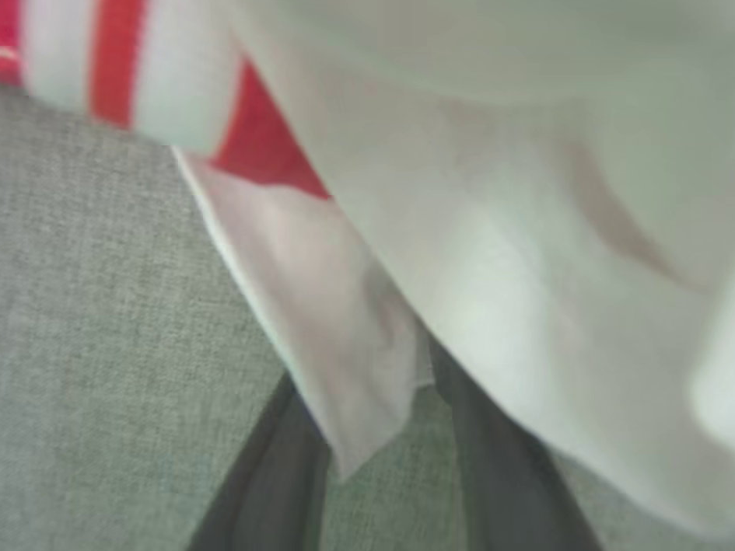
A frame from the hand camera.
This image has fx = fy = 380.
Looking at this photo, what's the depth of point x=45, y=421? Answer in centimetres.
~9.7 cm

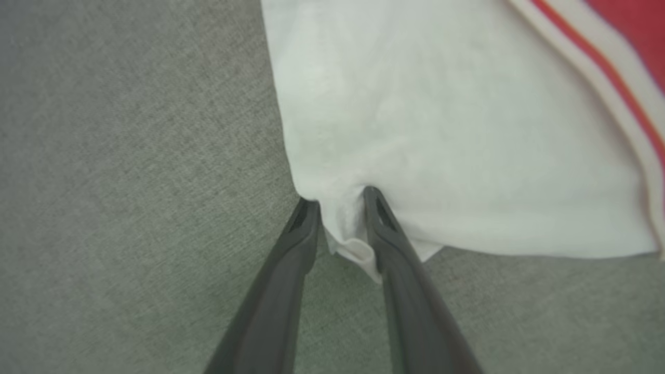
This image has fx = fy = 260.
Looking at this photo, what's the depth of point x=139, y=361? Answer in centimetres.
~11.4 cm

